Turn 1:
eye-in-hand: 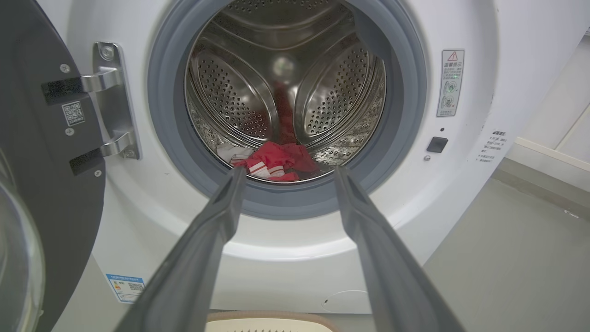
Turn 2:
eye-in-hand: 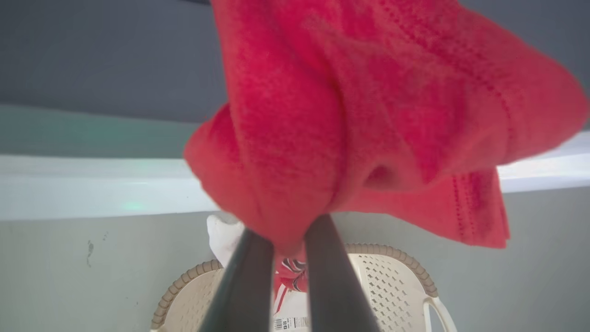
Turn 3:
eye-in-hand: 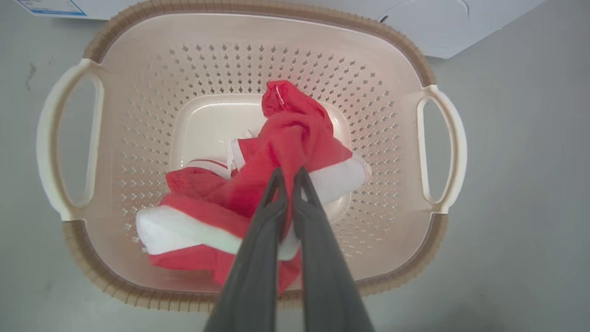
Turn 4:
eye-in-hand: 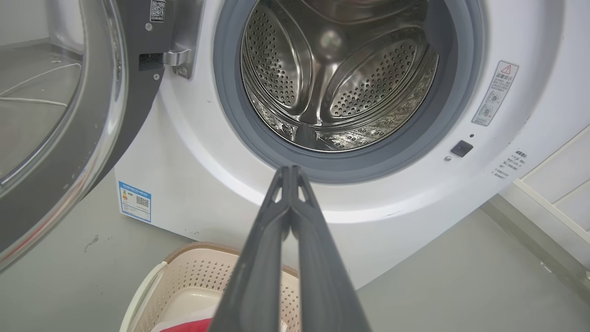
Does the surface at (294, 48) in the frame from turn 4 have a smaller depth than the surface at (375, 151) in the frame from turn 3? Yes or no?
no

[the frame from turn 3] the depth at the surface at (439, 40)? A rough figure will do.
about 32cm

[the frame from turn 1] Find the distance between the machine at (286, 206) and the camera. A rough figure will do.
about 37cm

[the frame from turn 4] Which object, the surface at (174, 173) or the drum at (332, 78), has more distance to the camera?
the drum at (332, 78)

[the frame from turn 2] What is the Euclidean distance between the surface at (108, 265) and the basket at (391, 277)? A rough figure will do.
about 43cm

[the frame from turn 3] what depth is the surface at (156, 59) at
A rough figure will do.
about 22cm

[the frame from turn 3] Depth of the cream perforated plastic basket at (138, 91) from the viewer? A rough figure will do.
about 21cm

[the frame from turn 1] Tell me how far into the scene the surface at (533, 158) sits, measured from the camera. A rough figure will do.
about 142cm

